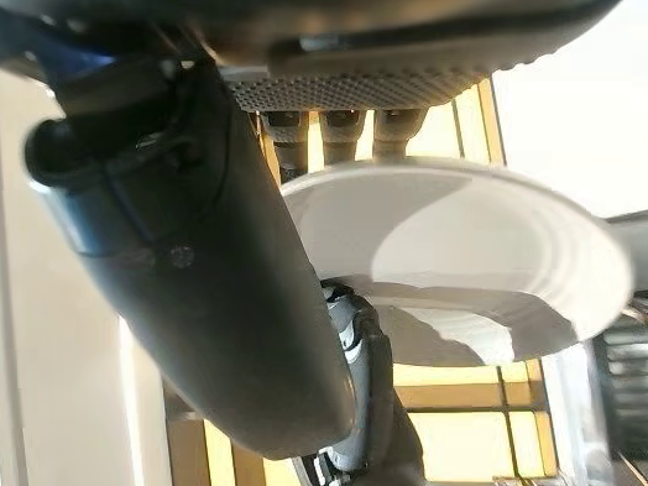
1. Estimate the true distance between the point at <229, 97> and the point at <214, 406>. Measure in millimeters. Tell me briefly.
The distance of the point at <229, 97> from the point at <214, 406> is about 54 millimeters.
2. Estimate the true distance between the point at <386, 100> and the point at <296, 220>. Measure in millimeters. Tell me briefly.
The distance of the point at <386, 100> from the point at <296, 220> is about 71 millimeters.
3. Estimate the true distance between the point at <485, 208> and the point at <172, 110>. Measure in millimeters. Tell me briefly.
The distance of the point at <485, 208> from the point at <172, 110> is about 134 millimeters.
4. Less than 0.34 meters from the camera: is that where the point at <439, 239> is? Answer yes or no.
Yes.
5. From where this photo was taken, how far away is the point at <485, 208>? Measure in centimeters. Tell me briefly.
The distance between the lens and the point at <485, 208> is 15.2 centimeters.
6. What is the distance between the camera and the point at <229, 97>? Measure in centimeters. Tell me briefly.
The distance from the camera to the point at <229, 97> is 5.5 centimeters.
